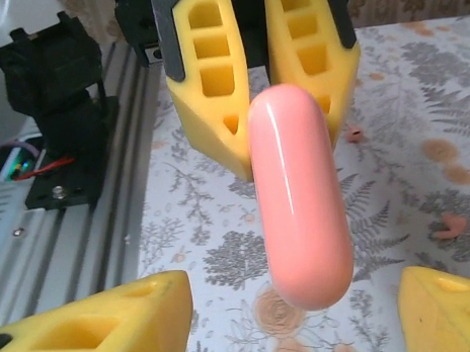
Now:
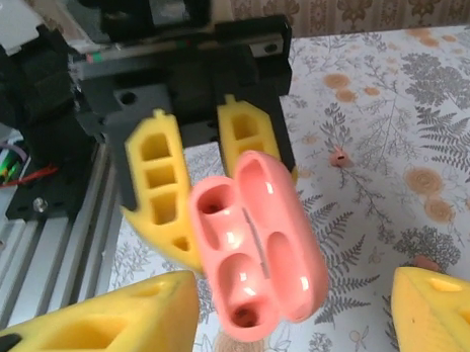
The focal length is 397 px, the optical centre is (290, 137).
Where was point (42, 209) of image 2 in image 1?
[61, 197]
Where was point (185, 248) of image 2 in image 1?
moved
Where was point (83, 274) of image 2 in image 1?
[110, 255]
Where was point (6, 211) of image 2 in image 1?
[25, 201]
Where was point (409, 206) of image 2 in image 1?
[429, 173]
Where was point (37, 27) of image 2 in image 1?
[58, 14]
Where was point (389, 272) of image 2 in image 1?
[418, 231]
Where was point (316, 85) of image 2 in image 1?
hidden
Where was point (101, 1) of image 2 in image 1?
moved
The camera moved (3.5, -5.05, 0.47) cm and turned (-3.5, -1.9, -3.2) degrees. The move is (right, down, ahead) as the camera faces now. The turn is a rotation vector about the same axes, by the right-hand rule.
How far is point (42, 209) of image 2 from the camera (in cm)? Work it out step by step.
In image 1: (61, 197)
Lens distortion: small
With the camera's turn undone = (61, 197) rotated by (3.5, 1.9, 3.2) degrees = (77, 159)
Parallax in y = 159 - 209 = -50 px
Pixels from centre = 159 - 137 = 22 px
Depth = (focal length * move down - pixels from centre * move ahead) / parallax = (397 * (-5.05) - 22 * 0.47) / (-50) = (-2004.85 - 10.34) / (-50) = -2015.19 / (-50) = 40.3 cm
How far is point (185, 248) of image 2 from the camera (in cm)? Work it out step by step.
In image 1: it moved, so can't triangulate
Depth by eye ~ 14.7 cm
